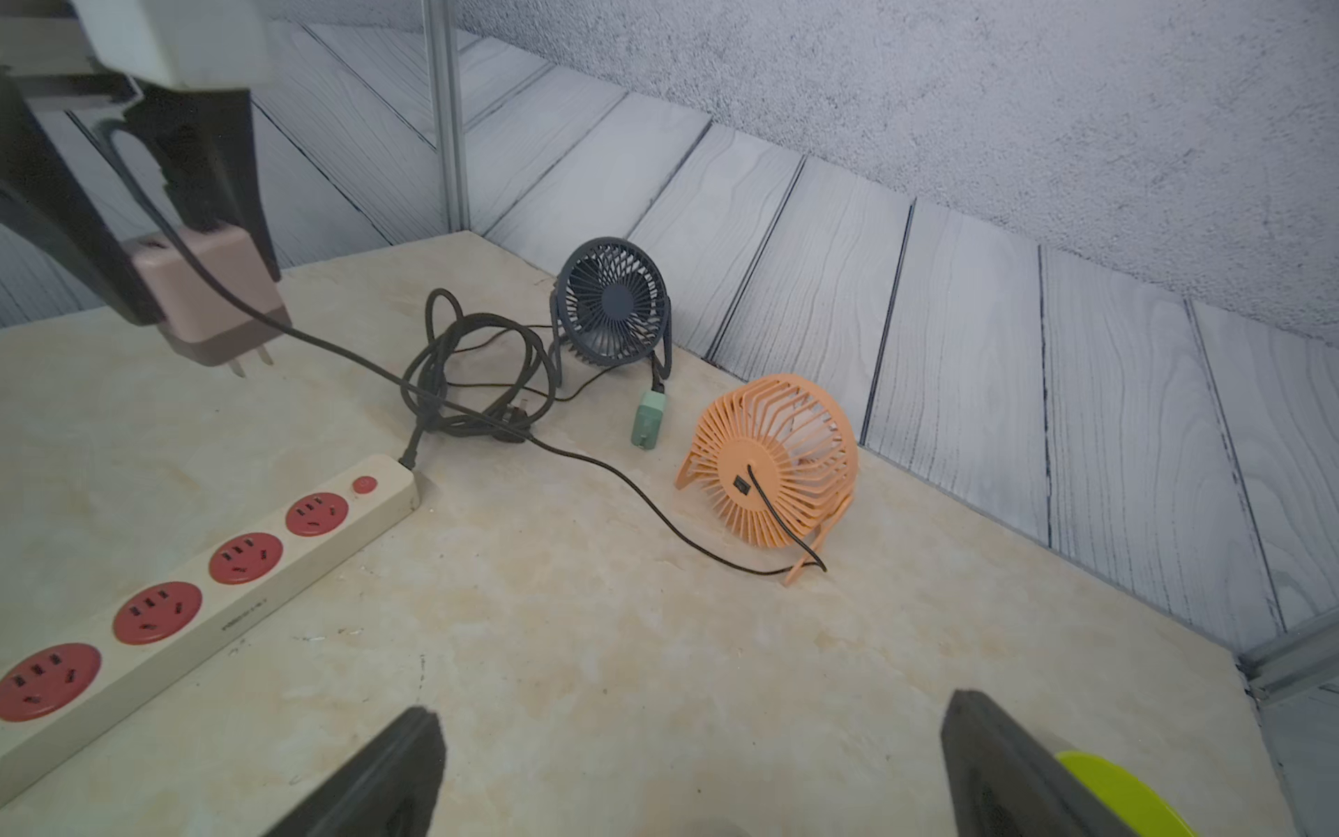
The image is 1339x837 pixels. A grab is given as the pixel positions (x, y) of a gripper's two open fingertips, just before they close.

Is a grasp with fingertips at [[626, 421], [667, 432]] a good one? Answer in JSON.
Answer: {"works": true}

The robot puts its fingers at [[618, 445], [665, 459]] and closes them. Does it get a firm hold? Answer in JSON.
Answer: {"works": false, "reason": "misses"}

